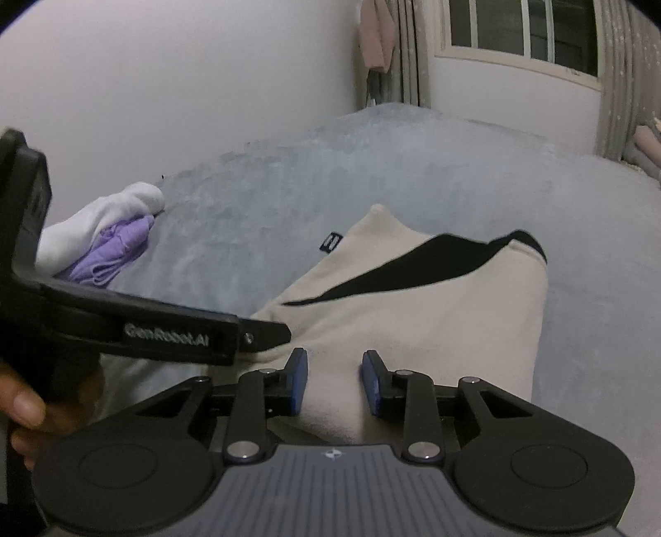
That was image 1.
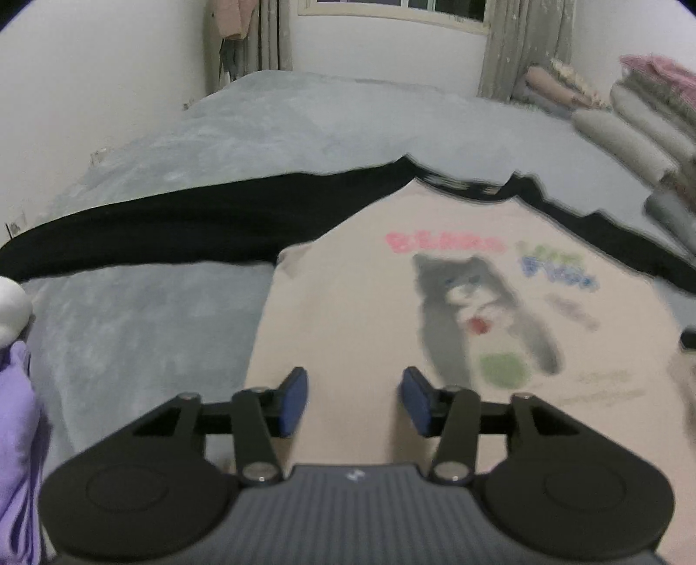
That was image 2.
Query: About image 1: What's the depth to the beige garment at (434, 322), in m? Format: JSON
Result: {"answer_m": 0.17}
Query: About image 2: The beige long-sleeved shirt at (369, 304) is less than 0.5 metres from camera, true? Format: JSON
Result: {"answer": true}
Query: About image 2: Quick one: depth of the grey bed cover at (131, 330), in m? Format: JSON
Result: {"answer_m": 0.17}
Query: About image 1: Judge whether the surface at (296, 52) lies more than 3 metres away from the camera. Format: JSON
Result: {"answer": false}
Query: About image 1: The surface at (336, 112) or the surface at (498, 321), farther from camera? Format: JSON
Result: {"answer": "surface at (336, 112)"}
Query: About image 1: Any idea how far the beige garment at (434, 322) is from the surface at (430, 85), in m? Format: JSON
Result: {"answer_m": 2.58}
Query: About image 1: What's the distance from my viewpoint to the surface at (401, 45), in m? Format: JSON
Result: {"answer_m": 1.77}
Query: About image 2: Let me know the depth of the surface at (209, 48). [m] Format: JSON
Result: {"answer_m": 1.54}
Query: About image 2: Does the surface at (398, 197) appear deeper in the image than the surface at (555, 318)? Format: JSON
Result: {"answer": true}
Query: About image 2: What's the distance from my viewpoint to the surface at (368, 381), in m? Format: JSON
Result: {"answer_m": 0.16}
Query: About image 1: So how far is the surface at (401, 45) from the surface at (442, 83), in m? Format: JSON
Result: {"answer_m": 0.45}
